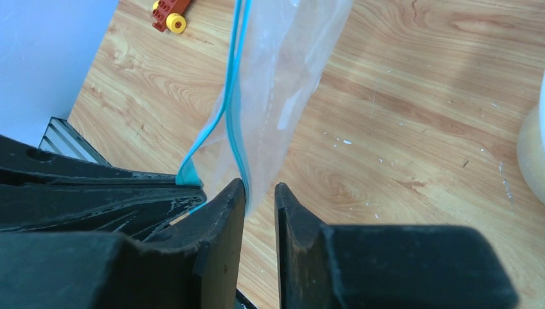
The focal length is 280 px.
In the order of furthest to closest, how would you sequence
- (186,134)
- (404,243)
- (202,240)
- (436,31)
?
1. (186,134)
2. (436,31)
3. (202,240)
4. (404,243)

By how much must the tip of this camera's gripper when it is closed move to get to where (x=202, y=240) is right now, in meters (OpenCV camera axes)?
(-0.012, 0.005, -0.076)

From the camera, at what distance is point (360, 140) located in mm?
283

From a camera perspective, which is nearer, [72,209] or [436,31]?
[72,209]

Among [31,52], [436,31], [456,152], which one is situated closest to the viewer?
[456,152]

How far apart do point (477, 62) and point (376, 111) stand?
0.09 m

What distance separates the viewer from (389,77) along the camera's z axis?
0.914 ft

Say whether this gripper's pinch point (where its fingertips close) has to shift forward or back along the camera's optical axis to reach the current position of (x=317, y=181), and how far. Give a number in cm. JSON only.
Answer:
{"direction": "forward", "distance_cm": 14.9}

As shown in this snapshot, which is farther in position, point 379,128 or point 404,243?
point 379,128

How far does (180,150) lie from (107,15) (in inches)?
14.48

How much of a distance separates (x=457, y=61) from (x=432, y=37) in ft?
0.11

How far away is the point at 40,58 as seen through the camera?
507 millimetres

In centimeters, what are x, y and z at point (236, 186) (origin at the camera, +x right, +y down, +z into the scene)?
(-1.7, 1.6, 13.6)

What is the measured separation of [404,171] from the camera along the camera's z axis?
0.26m

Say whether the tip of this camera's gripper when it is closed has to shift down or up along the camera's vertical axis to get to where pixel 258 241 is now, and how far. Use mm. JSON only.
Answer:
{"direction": "down", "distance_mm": 85}

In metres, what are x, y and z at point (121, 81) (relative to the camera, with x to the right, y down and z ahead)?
(-0.263, -0.126, 0.485)

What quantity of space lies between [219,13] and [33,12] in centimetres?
34.2

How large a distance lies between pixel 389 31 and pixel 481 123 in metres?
0.13

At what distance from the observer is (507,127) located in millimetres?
229

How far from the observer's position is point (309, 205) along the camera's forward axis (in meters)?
0.30

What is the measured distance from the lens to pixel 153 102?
0.44 m

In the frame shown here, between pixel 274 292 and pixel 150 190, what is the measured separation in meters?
0.22

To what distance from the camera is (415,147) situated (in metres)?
0.26

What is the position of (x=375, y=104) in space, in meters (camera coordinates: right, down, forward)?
(0.108, -0.049, 0.281)

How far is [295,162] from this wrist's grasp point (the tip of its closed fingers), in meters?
0.17

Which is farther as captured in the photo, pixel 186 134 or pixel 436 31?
pixel 186 134

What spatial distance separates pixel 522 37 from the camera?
0.766 feet
